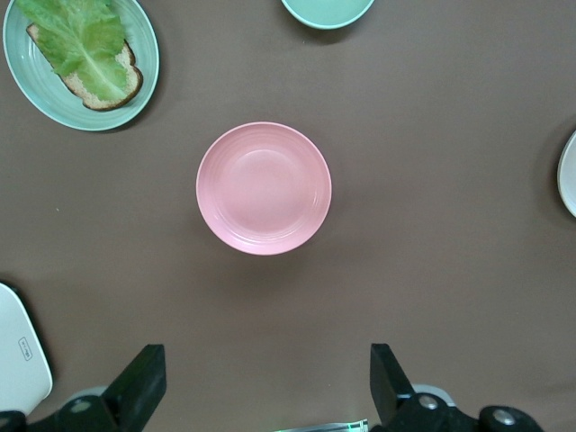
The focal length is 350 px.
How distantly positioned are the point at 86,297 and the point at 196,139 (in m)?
0.323

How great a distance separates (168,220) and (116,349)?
256 mm

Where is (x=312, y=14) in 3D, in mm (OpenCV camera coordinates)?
(29, -274, 463)

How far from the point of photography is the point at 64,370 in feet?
1.991

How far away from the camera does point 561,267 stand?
584 millimetres

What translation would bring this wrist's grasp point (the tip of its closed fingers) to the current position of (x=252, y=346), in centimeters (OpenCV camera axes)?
(-5.6, 15.7, 44.0)

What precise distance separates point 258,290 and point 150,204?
0.219 m

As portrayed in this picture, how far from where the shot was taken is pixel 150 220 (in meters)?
0.543

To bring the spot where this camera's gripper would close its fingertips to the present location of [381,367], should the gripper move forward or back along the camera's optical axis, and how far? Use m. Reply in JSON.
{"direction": "back", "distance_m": 0.034}

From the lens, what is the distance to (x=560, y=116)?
52.0 centimetres

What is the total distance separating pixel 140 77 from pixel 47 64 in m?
0.128

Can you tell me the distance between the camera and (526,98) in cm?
51.2

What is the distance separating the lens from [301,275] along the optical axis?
57.4cm

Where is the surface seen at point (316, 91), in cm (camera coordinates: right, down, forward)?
(3.7, -18.6, 50.2)

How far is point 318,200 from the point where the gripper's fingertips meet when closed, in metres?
0.378

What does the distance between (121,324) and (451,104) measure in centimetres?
63.3

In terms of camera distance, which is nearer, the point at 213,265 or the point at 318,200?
the point at 318,200

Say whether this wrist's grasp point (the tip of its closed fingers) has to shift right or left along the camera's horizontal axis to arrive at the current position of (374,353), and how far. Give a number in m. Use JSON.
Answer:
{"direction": "right", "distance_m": 0.044}

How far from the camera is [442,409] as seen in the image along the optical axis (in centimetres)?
10.0

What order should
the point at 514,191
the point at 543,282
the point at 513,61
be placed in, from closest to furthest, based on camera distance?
the point at 513,61
the point at 514,191
the point at 543,282

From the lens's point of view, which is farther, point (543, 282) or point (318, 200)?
point (543, 282)

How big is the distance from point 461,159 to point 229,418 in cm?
60.5

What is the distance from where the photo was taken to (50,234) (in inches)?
21.39

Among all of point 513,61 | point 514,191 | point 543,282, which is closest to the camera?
point 513,61

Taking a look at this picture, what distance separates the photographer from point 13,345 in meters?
0.531

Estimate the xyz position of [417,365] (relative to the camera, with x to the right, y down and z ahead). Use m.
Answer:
(0.227, 0.263, 0.624)
